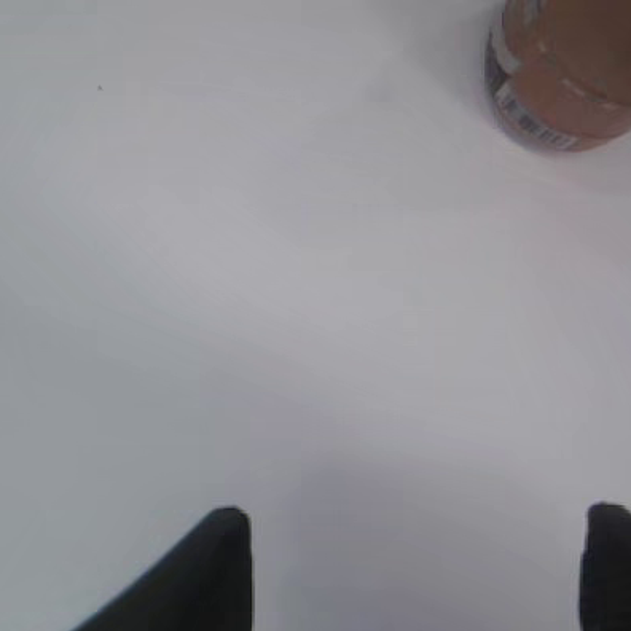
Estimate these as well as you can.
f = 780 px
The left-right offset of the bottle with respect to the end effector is 0.043 meters right.
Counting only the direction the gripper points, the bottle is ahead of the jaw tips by 0.118 meters.
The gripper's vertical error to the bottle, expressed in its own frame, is 0.069 meters up.
